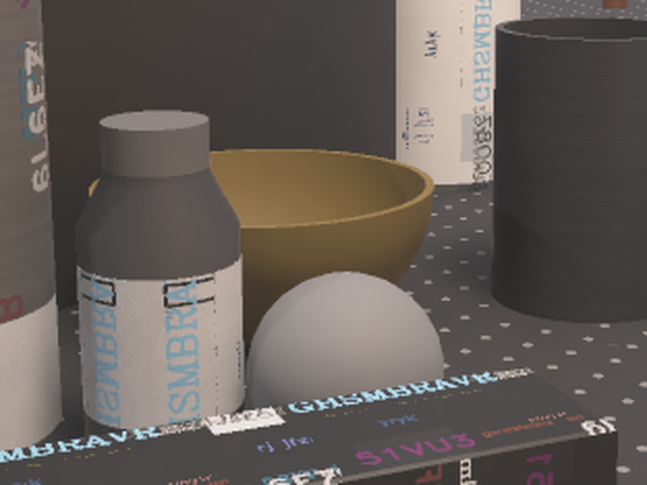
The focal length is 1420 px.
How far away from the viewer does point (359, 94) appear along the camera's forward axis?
683 mm

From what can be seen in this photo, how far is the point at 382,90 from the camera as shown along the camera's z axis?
0.698m

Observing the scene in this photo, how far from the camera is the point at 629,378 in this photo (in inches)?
18.58

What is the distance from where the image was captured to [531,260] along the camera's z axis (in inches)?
20.86

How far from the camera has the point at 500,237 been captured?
544 mm

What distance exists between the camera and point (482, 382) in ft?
1.163

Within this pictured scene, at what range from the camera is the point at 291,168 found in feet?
1.884
